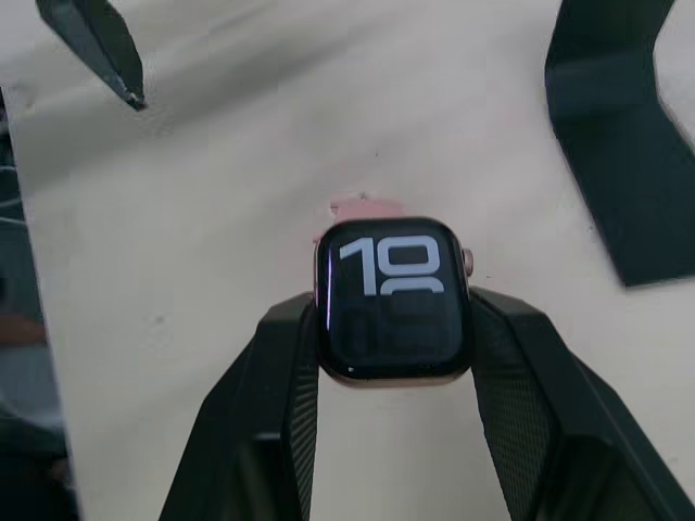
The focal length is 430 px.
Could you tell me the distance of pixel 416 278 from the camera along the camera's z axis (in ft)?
0.305

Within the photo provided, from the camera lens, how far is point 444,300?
0.298ft

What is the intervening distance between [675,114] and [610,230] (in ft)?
0.242

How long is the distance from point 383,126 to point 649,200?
12.7 cm

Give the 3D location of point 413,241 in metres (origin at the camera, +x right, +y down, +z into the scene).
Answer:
(0.015, -0.004, 0.098)

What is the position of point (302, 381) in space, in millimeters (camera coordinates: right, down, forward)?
(-7, 20, 70)

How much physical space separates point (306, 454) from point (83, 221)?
0.235 metres

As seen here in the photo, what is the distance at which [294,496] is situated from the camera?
63 millimetres

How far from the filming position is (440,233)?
9.8 centimetres

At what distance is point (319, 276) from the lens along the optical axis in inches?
3.80

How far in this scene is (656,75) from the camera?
0.668 feet

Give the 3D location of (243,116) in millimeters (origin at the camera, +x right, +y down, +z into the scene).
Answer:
(-63, -85, 254)

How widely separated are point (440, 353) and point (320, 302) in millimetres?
27

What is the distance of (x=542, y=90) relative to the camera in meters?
0.221

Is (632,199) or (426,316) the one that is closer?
(426,316)

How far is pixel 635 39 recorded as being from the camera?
0.198 metres

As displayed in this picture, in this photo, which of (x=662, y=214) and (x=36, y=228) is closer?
(x=662, y=214)

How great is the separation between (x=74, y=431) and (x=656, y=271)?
247 mm

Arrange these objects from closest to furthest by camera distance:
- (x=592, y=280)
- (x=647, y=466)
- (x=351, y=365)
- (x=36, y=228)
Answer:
(x=647, y=466)
(x=351, y=365)
(x=592, y=280)
(x=36, y=228)

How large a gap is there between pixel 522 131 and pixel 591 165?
1.48 inches

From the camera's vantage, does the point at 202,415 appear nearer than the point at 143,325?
Yes

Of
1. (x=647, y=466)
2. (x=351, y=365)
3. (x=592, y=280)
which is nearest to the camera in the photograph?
(x=647, y=466)

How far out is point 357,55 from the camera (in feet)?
0.858
